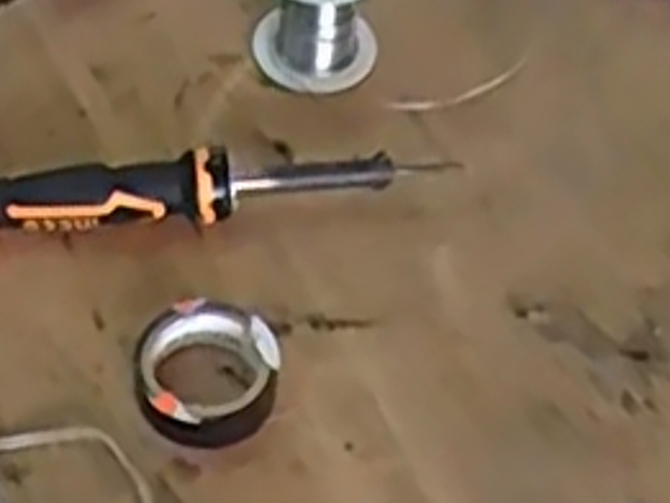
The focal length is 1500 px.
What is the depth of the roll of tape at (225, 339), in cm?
56.3
